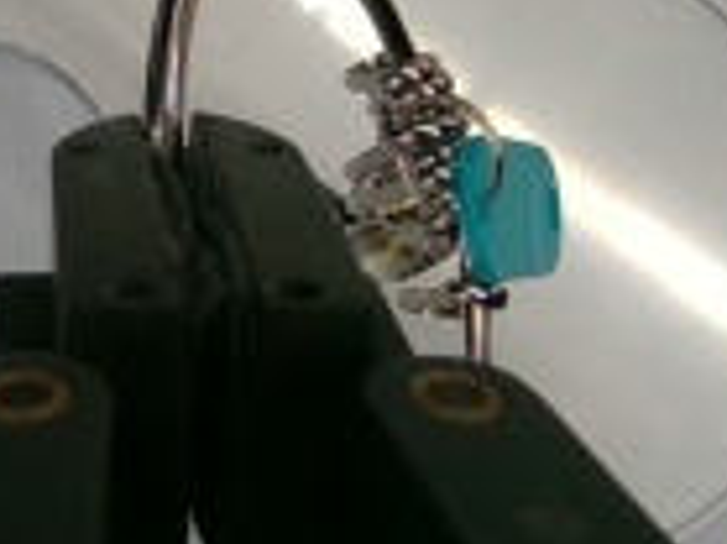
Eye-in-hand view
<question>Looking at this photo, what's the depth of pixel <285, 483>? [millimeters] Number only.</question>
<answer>84</answer>
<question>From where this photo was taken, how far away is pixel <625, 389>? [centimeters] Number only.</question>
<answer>30.2</answer>
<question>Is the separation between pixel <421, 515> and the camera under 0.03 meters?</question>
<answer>no</answer>
